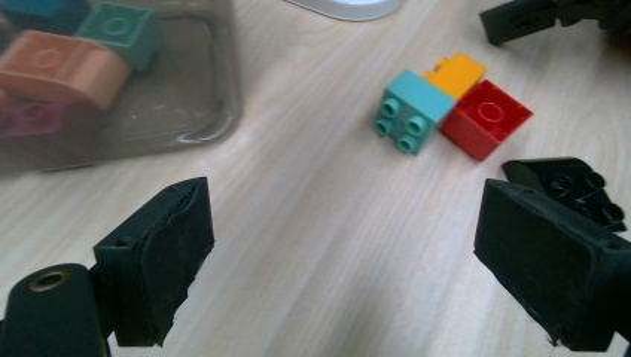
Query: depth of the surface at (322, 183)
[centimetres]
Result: The depth is 17.2 cm.
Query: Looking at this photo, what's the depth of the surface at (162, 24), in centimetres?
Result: It's 22.2 cm away.
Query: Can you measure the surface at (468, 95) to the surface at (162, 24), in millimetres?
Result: I'd say 204 mm.
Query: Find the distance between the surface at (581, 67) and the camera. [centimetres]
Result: The camera is 22.1 cm from the surface at (581, 67).
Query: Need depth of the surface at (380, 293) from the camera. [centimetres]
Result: Close to 14.7 cm.
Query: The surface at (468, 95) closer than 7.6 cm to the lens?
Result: no
